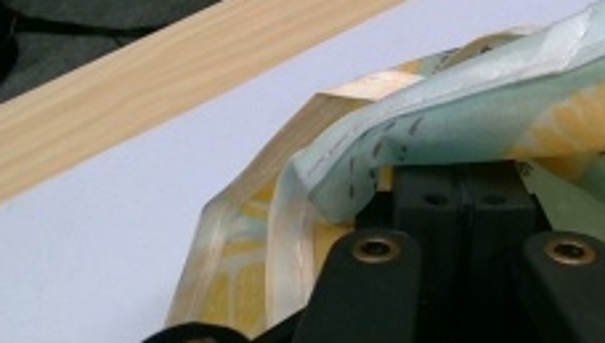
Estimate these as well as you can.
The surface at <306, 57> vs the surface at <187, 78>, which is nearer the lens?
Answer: the surface at <306, 57>
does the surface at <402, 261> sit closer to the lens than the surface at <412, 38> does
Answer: yes
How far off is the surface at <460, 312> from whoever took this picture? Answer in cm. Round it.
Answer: about 9 cm
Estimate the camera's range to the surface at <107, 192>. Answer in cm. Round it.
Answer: about 29 cm
